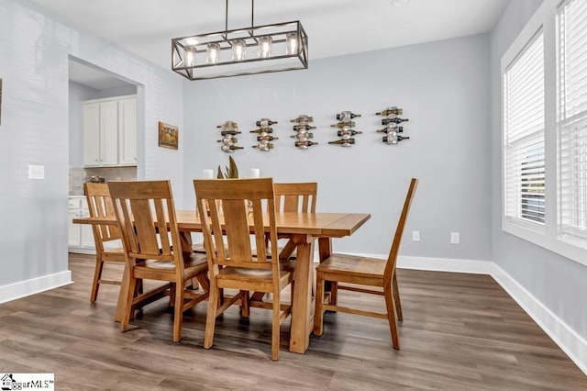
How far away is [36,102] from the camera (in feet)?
9.91

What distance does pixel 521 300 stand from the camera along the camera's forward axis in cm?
261

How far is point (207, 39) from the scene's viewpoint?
3.68m

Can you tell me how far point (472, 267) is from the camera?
3.67 meters

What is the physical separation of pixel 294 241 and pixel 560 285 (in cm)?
162

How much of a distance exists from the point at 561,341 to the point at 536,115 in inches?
61.8

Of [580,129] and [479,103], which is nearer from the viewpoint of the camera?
[580,129]

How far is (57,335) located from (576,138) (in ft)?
10.8

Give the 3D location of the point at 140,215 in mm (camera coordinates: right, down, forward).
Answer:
(-933, 120, 2059)

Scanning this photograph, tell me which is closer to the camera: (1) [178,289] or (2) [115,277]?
(1) [178,289]

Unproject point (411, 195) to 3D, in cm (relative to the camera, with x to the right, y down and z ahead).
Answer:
(66, 0, 187)

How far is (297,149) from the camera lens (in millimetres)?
4367

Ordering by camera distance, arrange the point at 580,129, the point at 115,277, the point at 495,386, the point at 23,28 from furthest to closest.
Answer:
the point at 115,277 → the point at 23,28 → the point at 580,129 → the point at 495,386

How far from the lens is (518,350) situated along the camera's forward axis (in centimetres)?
188

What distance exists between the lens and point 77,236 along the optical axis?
4.81 meters

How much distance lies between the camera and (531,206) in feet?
8.63

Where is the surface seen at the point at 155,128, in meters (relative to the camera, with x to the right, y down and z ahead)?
(-1.81, -0.88, 4.41)

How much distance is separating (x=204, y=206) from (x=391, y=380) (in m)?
1.32

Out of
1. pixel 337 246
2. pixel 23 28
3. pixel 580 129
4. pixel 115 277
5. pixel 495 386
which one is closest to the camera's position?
pixel 495 386

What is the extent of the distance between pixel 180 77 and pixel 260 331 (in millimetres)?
4063

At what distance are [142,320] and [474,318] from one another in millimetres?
2305

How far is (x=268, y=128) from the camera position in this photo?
4.45m
